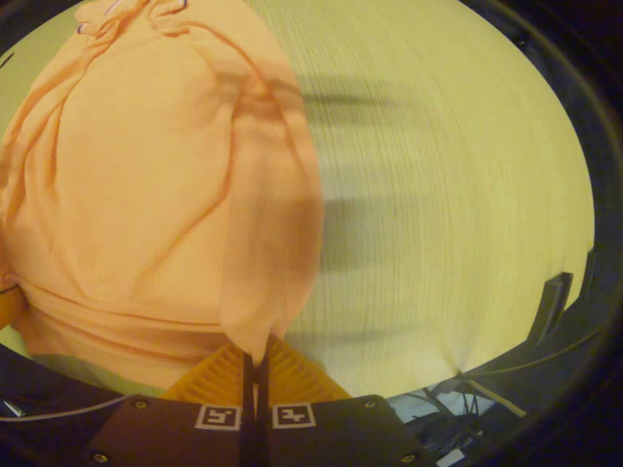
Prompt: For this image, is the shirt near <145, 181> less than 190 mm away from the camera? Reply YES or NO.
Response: YES

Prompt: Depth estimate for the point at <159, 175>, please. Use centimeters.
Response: Approximately 11.0 cm.

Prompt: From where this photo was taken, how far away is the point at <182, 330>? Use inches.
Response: About 4.7 in.

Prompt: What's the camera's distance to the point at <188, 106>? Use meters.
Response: 0.109 m or so.

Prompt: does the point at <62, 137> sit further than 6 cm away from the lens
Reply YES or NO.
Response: YES

